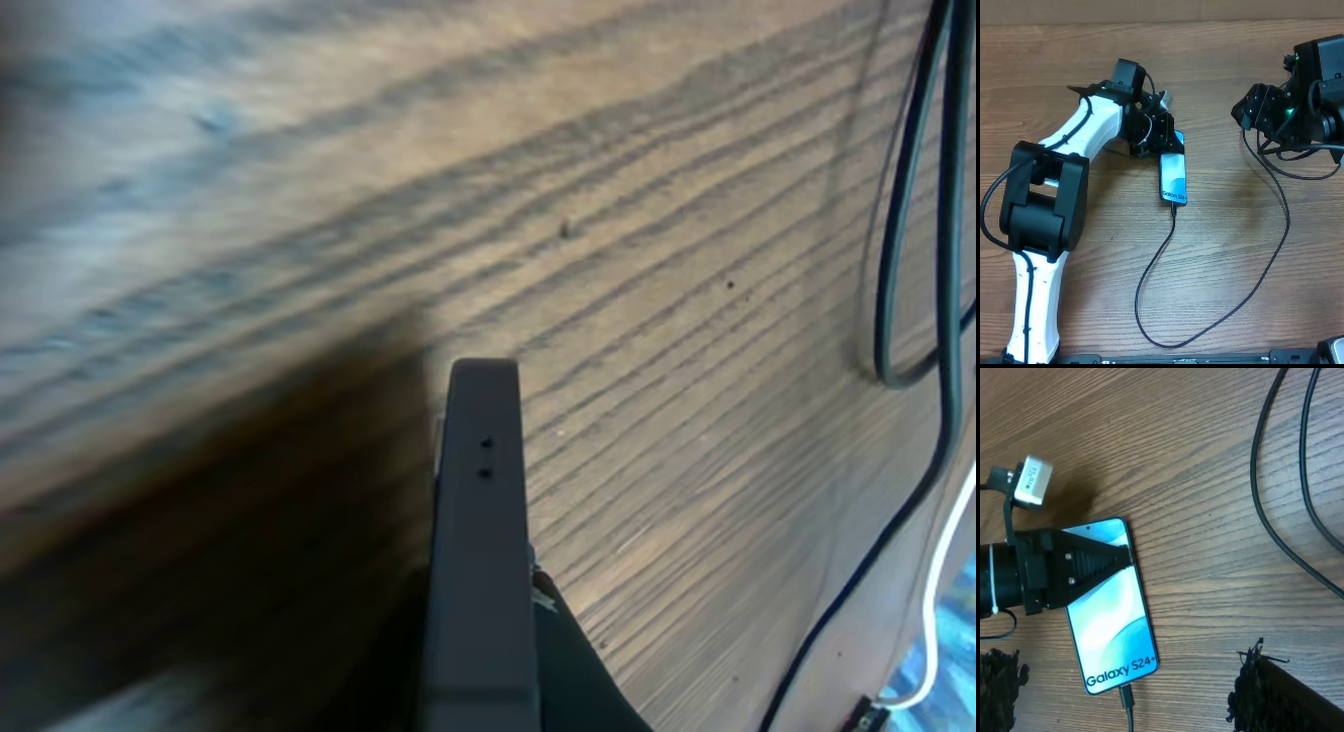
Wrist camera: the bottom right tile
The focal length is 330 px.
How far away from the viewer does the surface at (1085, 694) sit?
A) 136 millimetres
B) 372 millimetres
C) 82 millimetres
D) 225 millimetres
B
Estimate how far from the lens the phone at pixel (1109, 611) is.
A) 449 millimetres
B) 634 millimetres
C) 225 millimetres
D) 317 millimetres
D
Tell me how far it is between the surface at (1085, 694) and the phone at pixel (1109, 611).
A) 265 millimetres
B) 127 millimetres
B
